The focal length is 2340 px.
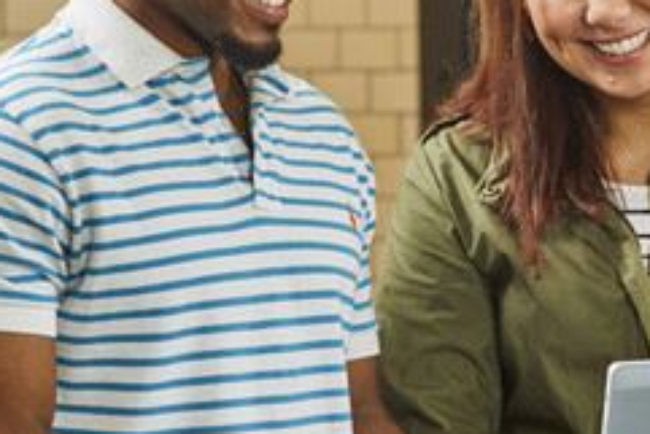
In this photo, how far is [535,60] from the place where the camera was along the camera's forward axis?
253 centimetres

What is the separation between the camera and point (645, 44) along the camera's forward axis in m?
2.45

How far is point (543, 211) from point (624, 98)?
6.9 inches

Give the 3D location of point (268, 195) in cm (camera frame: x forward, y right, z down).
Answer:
(215, -5, -2)

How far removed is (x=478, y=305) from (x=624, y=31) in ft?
1.06

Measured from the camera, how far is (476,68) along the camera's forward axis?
2623 mm

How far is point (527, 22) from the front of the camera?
2.52m

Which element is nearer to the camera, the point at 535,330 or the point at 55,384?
the point at 55,384

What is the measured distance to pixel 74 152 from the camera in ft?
6.66

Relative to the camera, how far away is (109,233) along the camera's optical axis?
2028 millimetres

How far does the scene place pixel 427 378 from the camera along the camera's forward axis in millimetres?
2393

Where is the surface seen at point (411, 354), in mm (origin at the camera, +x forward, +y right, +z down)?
(2408, 89, 142)

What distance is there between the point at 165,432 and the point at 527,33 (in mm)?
710

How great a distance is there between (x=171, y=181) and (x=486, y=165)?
1.69 feet

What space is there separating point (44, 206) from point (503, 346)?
637 mm

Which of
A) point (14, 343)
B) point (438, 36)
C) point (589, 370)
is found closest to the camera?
point (14, 343)

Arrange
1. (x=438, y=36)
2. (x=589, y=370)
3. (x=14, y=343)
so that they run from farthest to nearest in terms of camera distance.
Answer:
(x=438, y=36) → (x=589, y=370) → (x=14, y=343)

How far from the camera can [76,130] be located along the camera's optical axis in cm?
204

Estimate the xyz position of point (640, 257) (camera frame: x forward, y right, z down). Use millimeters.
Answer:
(2427, 329, 42)

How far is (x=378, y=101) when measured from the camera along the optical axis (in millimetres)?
6926

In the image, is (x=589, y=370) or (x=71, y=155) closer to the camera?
(x=71, y=155)

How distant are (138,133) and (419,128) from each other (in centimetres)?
481

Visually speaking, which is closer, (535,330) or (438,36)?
(535,330)
